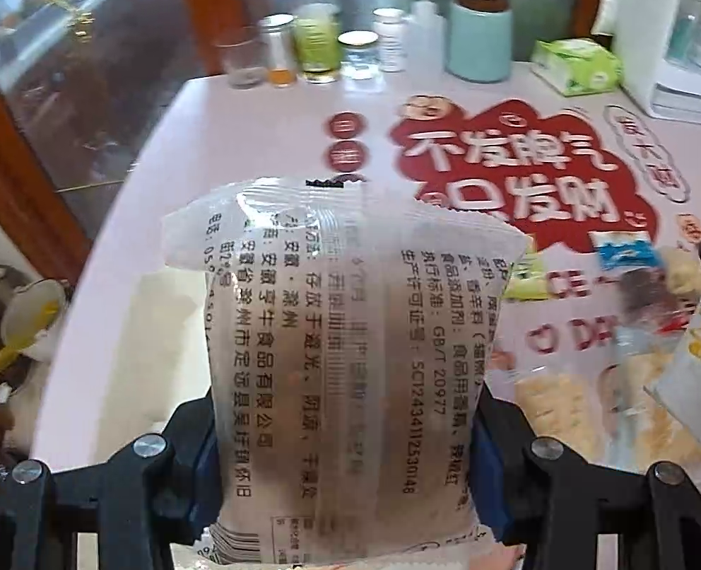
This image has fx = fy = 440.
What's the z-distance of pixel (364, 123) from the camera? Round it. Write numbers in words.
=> Fifty-six centimetres
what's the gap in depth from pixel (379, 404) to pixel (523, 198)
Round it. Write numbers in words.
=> Thirty-seven centimetres
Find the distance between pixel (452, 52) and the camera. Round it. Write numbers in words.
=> Fifty-nine centimetres
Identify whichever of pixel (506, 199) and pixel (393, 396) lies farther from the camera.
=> Pixel (506, 199)
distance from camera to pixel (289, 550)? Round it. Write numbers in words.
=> Nine centimetres
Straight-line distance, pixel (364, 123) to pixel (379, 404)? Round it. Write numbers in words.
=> Fifty-two centimetres
